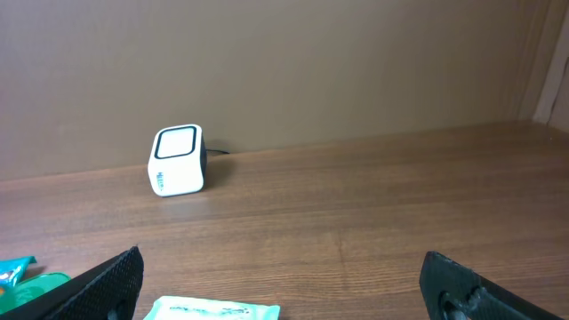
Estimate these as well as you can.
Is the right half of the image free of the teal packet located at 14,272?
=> yes
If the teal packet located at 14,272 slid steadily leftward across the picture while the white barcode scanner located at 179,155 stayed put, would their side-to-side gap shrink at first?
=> no
